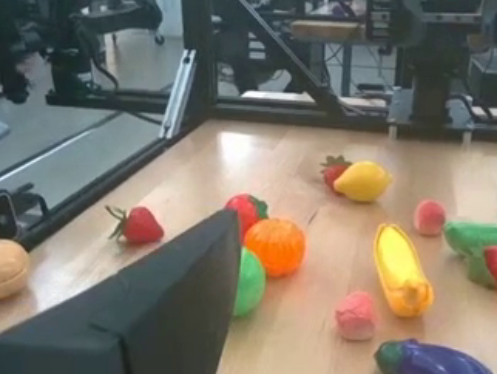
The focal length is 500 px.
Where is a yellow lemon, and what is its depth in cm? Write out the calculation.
Location: (363, 180)
Edge pixels: (348, 197), (378, 166)
Size in the image = sqrt((378 - 348)**2 + (197 - 166)**2) = 43 px
Physical size ~ 4.6 cm
Depth = focal length * physical size / size in the image = 500 * 4.6 / 43 = 53.5 cm
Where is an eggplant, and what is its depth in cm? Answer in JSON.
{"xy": [442, 371], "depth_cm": 28.8}
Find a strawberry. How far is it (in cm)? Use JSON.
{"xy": [141, 231], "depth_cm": 44.8}
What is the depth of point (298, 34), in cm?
201.4
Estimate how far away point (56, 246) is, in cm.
44.9
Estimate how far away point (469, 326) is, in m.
0.36
